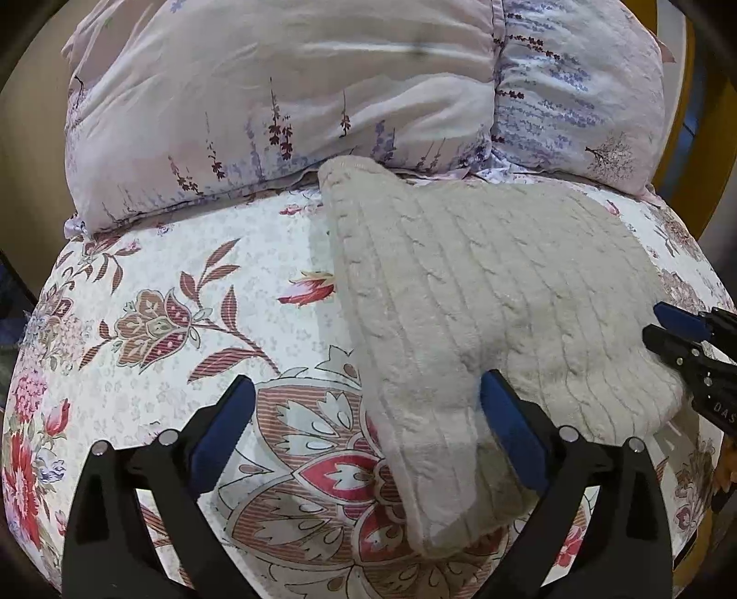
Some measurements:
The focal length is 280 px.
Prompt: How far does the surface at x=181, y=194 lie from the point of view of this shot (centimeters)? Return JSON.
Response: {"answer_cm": 22.7}

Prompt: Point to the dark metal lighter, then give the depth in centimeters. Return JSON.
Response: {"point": null, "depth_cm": null}

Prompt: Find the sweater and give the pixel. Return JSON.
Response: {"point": [484, 286]}

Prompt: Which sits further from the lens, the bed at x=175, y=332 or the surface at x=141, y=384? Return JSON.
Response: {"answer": "bed at x=175, y=332"}

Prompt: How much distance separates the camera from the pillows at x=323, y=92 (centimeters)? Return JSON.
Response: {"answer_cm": 18.8}

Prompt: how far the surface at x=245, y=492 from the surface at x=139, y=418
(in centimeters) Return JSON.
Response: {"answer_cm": 8.4}

